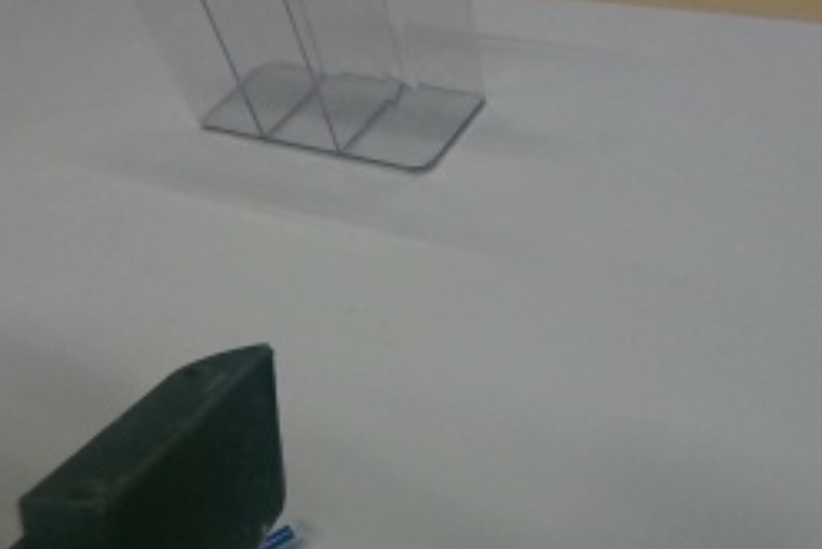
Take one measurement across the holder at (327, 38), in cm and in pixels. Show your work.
Real span ≈ 13.3 cm
Edge pixels: (164, 54), (477, 54)
Span in pixels = 477 − 164 = 313 px
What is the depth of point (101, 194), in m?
0.311
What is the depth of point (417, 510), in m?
0.200
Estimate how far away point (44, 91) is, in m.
0.375
